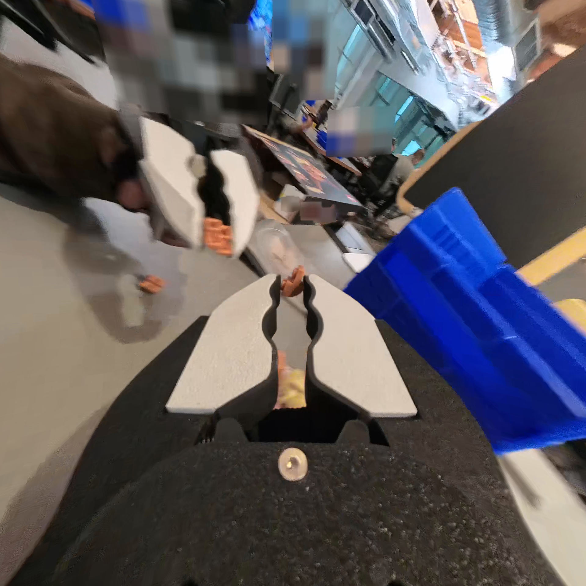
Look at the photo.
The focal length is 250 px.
<question>how far apart the spot at (46, 52) and the loose orange brick at (150, 286)
a. 31.1cm
b. 17.1cm
c. 9.4cm
d. 56.5cm</question>
<answer>d. 56.5cm</answer>
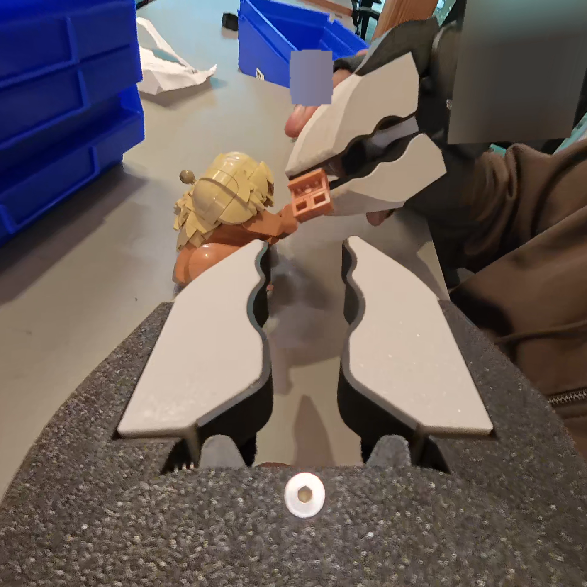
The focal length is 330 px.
<question>how far apart the spot at (257, 95) and the spot at (130, 221)
a. 257.5cm
b. 62.9cm
c. 127.3cm
d. 31.1cm</question>
<answer>d. 31.1cm</answer>
